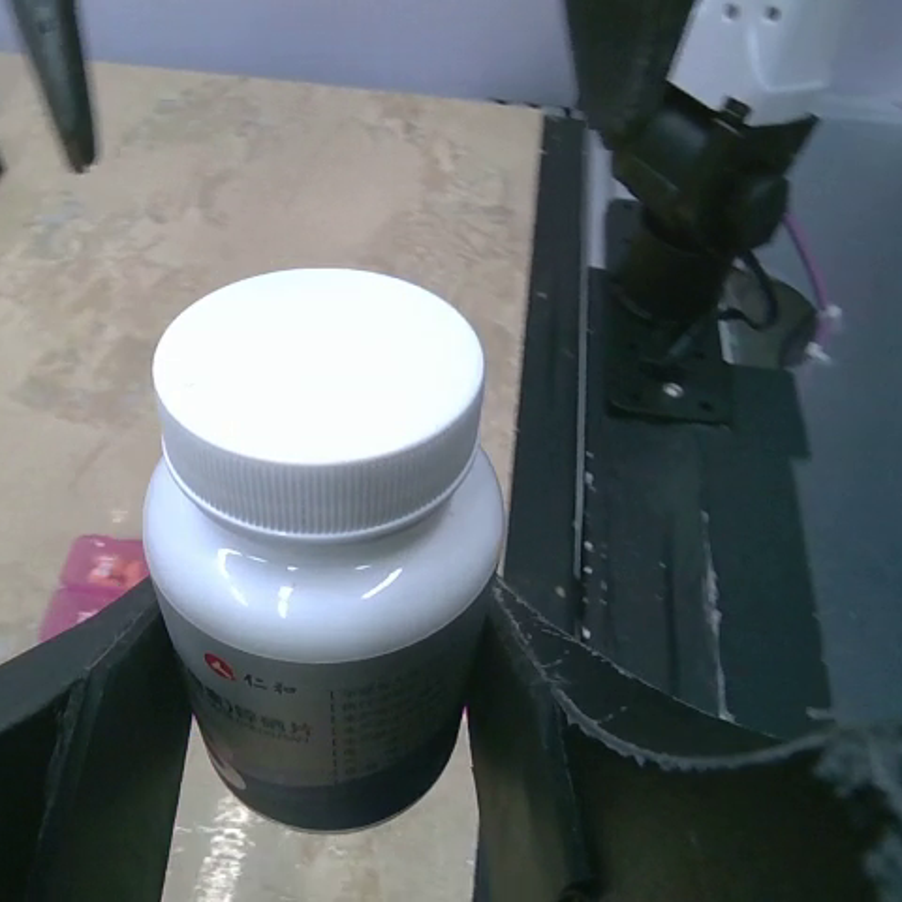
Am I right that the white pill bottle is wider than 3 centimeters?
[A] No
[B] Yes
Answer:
B
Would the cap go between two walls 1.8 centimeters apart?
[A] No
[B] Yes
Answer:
A
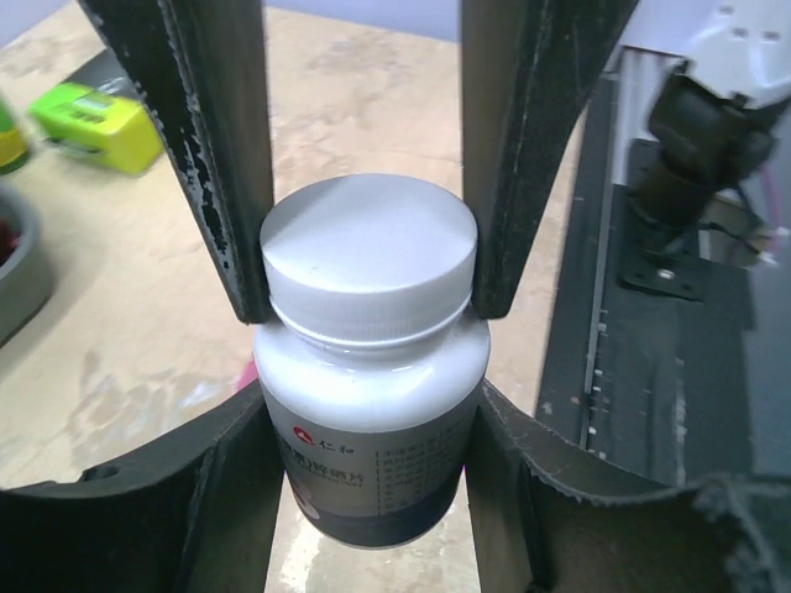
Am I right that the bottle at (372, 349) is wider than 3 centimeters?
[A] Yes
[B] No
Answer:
A
